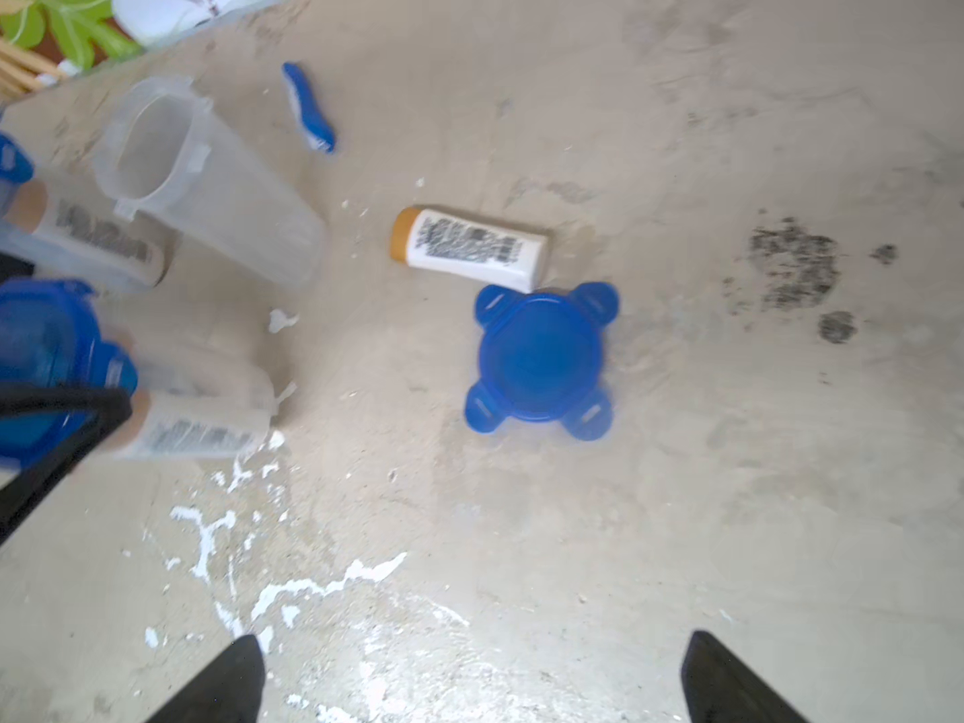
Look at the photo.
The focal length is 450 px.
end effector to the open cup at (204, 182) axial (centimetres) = 24
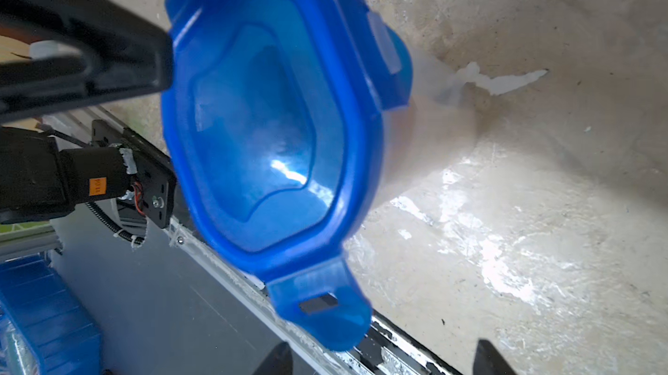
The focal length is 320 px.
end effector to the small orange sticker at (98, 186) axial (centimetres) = 27
